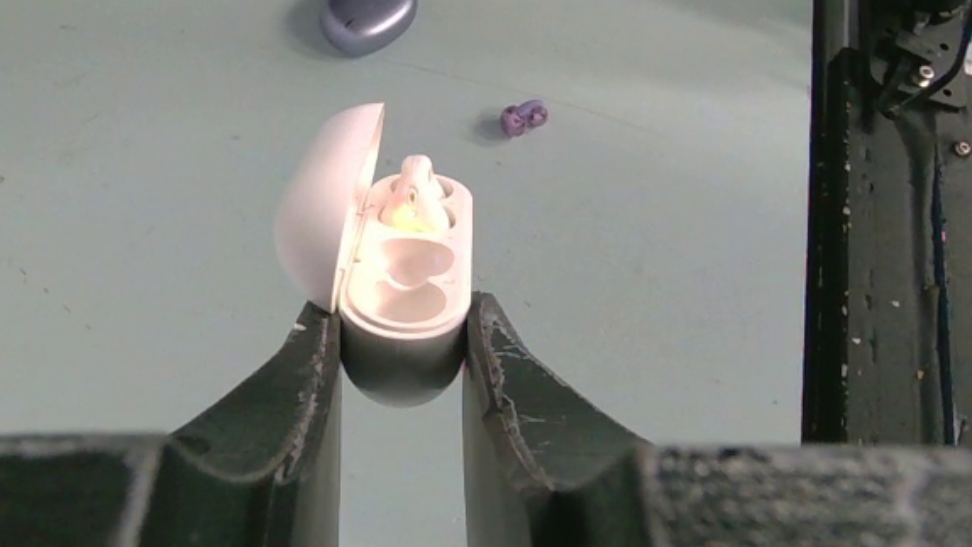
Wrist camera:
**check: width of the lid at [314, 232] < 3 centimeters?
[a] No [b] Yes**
[b]

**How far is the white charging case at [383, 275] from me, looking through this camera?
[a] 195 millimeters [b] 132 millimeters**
[b]

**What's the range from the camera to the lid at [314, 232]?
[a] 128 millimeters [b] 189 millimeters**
[a]

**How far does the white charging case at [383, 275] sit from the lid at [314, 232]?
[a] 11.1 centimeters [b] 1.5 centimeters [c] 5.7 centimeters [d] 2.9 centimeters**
[b]

